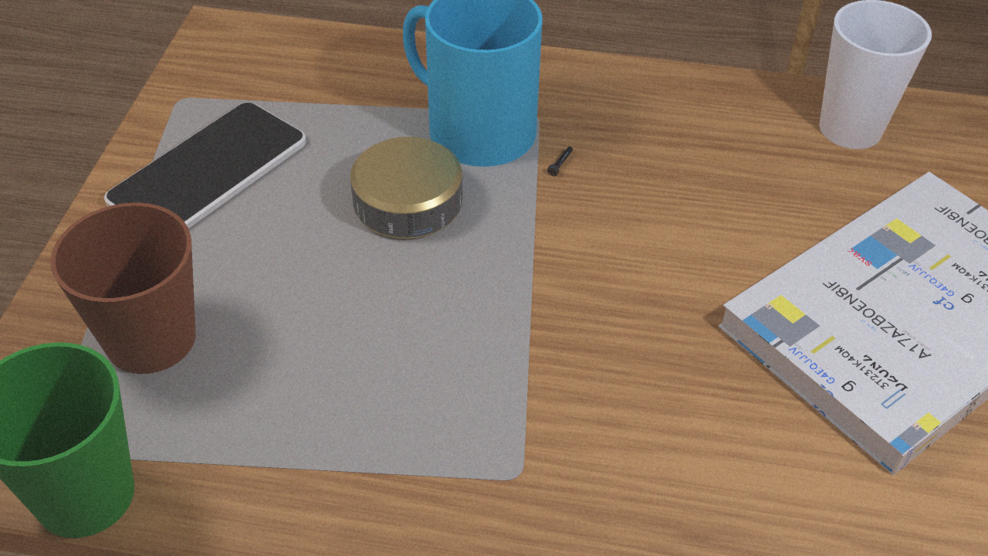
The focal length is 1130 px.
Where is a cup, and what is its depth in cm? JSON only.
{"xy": [54, 422], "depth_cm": 69.5}
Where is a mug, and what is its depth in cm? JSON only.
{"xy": [477, 83], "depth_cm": 85.4}
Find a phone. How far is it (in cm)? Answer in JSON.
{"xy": [212, 164], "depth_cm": 90.1}
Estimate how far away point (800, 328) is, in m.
0.775
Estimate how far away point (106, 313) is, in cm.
70.7
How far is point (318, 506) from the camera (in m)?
0.703
